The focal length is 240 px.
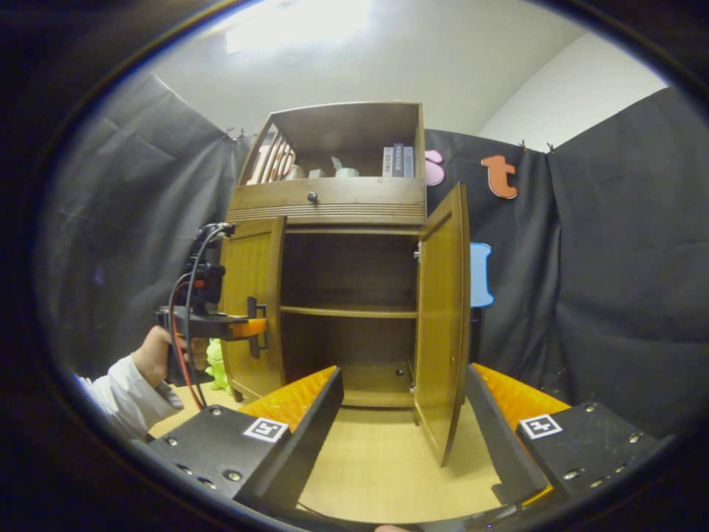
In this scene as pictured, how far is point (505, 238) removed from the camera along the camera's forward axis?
0.907 m

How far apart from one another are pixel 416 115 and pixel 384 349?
1.096 metres

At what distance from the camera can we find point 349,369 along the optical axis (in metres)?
0.847

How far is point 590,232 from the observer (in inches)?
23.84

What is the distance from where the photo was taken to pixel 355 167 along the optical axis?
3.435ft

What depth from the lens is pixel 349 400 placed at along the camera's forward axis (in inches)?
22.37

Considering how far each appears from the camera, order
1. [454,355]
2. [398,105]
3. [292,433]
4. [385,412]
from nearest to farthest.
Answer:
[292,433] < [454,355] < [385,412] < [398,105]

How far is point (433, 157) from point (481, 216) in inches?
16.38

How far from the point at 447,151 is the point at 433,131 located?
0.186 meters

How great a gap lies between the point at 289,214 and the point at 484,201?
34.01 inches

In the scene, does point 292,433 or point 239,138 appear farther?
point 239,138

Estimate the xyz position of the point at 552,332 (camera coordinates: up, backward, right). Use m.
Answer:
(-0.344, -0.752, 0.870)

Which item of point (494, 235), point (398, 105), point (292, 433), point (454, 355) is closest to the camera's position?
point (292, 433)

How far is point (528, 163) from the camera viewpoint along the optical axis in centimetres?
93.5

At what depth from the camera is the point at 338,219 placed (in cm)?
58.9

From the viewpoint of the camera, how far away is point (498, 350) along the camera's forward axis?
824 mm

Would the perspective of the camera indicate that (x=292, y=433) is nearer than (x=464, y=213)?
Yes

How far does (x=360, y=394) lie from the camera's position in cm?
62.0

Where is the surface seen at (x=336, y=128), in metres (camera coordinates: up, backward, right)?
(0.697, -0.904, -0.117)

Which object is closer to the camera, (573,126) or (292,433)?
(292,433)

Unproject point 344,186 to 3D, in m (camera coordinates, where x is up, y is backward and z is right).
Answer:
(0.241, -0.609, -0.034)

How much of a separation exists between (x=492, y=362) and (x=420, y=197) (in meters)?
0.838

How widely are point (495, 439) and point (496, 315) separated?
0.964 meters
